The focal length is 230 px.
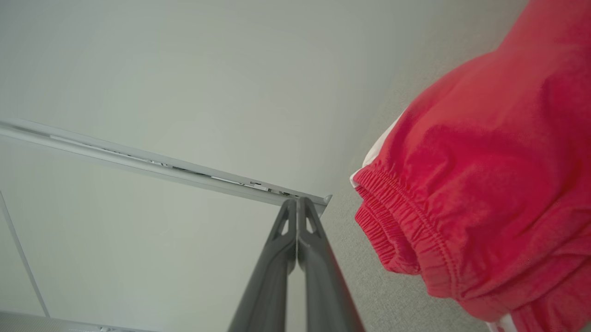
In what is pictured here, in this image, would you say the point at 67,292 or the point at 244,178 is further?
the point at 67,292

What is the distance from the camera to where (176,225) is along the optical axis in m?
0.704

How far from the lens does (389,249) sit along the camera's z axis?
0.533ft

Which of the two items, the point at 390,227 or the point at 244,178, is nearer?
the point at 390,227

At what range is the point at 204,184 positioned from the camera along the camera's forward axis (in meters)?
0.636

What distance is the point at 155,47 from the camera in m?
0.488

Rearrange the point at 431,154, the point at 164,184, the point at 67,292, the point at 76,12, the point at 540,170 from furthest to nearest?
1. the point at 67,292
2. the point at 164,184
3. the point at 76,12
4. the point at 431,154
5. the point at 540,170

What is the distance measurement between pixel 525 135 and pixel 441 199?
1.94 inches

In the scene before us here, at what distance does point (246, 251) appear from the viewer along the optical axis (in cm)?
82.3

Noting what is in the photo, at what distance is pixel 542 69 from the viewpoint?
101 millimetres

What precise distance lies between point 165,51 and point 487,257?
0.618m

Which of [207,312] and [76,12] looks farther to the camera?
[207,312]

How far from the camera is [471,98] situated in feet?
0.419

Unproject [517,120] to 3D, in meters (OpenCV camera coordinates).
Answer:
(0.109, -0.022, 0.104)

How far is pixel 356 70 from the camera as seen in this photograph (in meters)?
0.557

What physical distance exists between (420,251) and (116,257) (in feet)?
3.209

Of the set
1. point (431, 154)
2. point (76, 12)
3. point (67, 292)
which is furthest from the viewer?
point (67, 292)

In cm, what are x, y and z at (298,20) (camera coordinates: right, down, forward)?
(1.2, -32.7, 50.3)

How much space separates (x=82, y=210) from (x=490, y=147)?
0.942 m

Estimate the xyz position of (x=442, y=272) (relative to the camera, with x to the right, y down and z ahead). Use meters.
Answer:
(0.079, 0.056, 0.116)

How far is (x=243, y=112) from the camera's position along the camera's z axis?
58.3cm

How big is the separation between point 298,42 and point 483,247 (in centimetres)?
53.6

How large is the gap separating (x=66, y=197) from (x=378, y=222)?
0.869m
